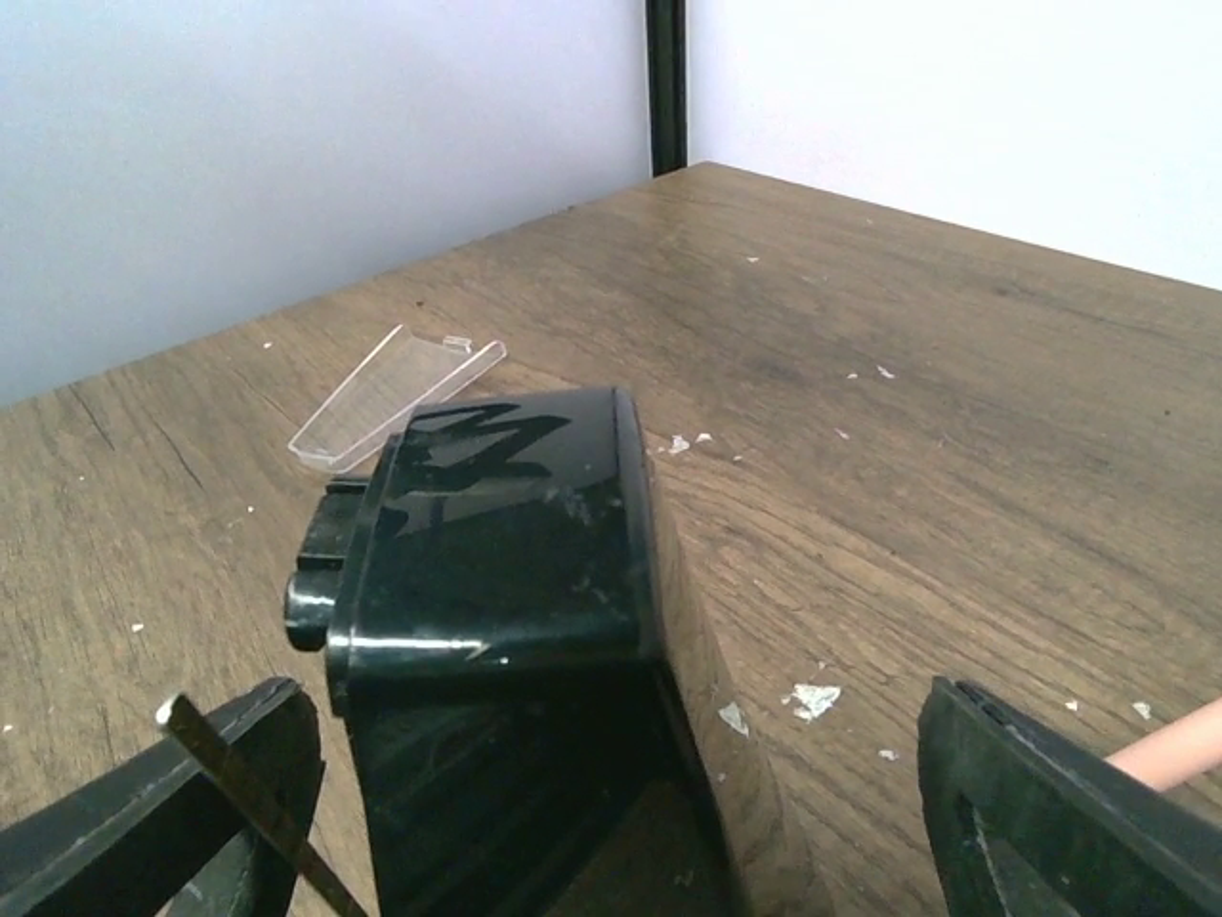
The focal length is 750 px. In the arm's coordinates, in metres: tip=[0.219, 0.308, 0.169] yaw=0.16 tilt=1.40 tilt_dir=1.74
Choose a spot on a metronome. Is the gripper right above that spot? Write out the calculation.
Metronome: pixel (508, 574)
Spot straight below the gripper: (619, 727)
Offset right in the picture ≈ -0.006 m
Offset up in the picture ≈ -0.014 m (measured in the arm's xy plane; from this camera angle, the point appears above the landing spot)
Picture right, in the arm's axes = (cos(yaw), sin(yaw)) = (cos(0.16), sin(0.16)) = (0.987, 0.159)
Picture up, in the arm's axes = (-sin(yaw), cos(yaw)) = (-0.159, 0.987)
Move = offset right × picture right + offset up × picture up = -0.006 × (0.987, 0.159) + (-0.014) × (-0.159, 0.987) = (-0.004, -0.015) m
Goal = tip + move = (0.219, 0.308) + (-0.004, -0.015) = (0.215, 0.293) m
Length of the move = √((-0.004)² + (-0.015)²) = 0.016 m
Lined up (within 0.02 m)? 0.016 < 0.02, so yes
